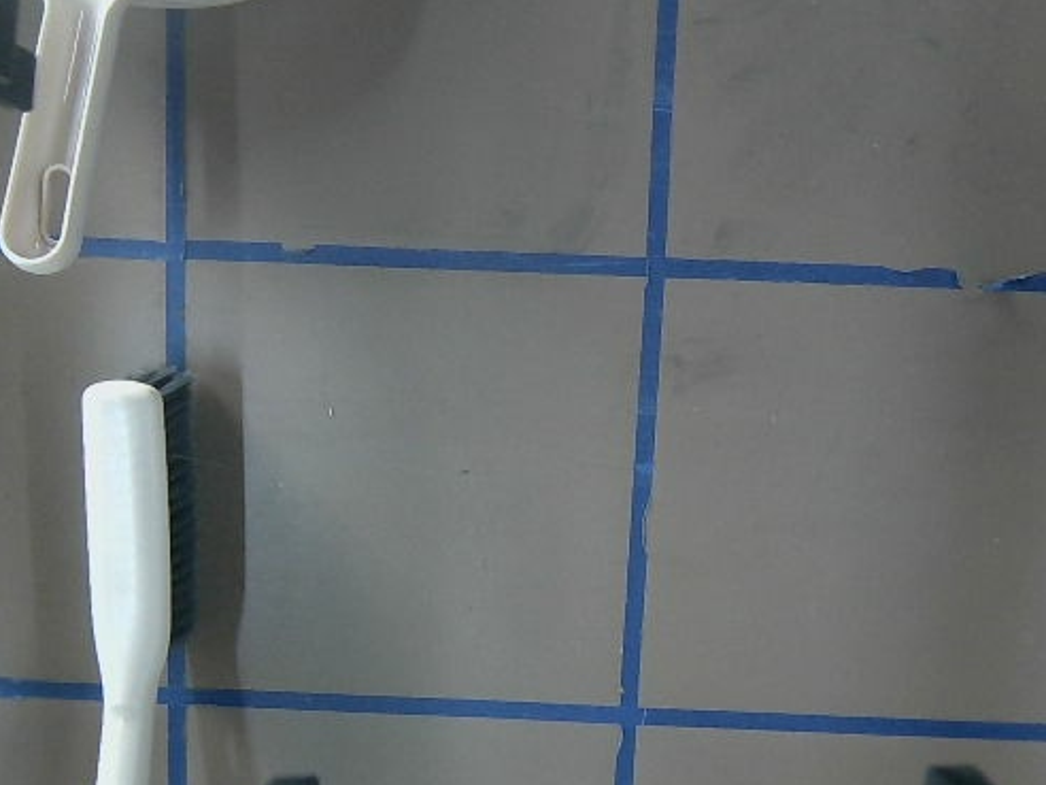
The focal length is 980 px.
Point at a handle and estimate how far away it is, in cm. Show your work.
Pixel: (79, 30)
Edges: (21, 122), (96, 135)
Apparent span = sqrt((96 - 21)**2 + (135 - 122)**2) = 76 px
True span ~ 3.0 cm
Depth = focal length * true span / apparent span = 980 * 3.0 / 76 = 38.7 cm
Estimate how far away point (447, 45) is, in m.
0.486
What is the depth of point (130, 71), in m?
0.488
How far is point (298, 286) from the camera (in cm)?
50.3
